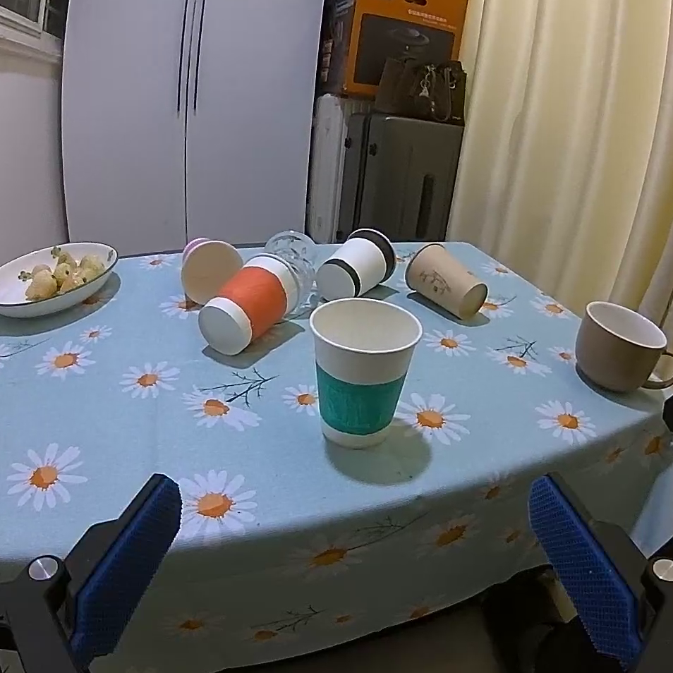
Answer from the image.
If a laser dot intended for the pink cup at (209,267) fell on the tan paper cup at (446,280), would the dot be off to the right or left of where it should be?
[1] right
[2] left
1
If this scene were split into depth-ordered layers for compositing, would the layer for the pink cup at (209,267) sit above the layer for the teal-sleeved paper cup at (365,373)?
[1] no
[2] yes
1
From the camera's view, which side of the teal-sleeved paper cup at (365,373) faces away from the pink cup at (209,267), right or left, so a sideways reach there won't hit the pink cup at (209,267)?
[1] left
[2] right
2
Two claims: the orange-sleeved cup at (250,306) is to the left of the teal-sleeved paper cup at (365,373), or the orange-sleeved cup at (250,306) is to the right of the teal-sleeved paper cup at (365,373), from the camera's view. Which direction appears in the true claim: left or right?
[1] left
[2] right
1
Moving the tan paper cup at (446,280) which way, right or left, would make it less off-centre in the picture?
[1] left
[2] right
1
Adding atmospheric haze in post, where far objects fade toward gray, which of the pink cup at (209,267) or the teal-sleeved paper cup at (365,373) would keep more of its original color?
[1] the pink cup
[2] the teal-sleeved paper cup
2
